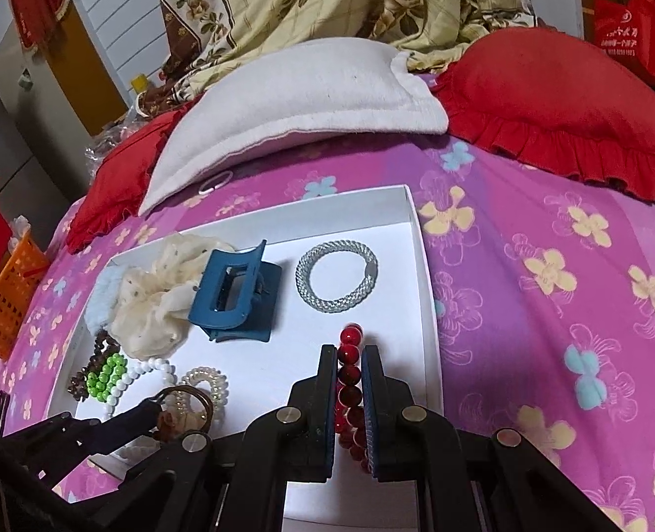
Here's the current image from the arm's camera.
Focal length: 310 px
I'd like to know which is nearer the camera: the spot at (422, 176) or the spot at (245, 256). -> spot at (245, 256)
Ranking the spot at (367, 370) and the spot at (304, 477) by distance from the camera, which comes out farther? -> spot at (367, 370)
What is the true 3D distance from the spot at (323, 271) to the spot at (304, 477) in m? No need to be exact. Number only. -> 0.16
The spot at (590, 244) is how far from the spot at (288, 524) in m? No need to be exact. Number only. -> 0.26
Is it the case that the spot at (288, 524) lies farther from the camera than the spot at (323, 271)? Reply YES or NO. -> NO
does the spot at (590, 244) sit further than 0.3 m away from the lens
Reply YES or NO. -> NO
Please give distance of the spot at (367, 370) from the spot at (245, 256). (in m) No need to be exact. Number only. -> 0.14
